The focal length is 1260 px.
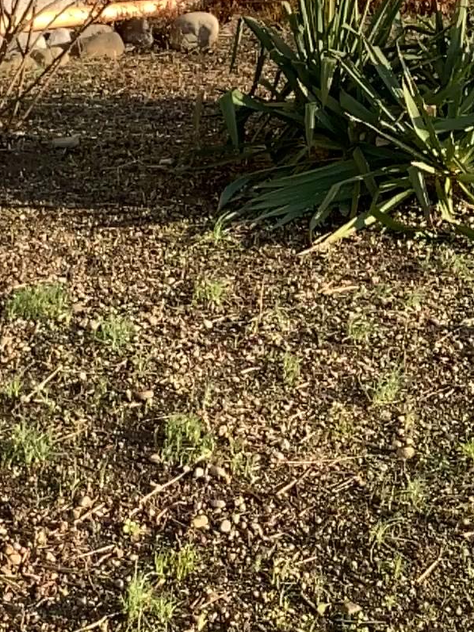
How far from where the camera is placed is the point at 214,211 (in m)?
4.55

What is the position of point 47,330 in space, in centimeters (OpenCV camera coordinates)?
(-54, 4, 357)

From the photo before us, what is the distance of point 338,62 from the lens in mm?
4833

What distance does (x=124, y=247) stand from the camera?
4.20 metres

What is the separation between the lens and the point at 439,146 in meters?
4.63

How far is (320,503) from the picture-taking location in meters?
2.80

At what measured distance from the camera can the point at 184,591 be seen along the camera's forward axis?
8.07ft

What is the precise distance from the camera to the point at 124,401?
10.5 feet

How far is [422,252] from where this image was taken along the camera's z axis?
4.20 m

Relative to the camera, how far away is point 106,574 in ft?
8.21
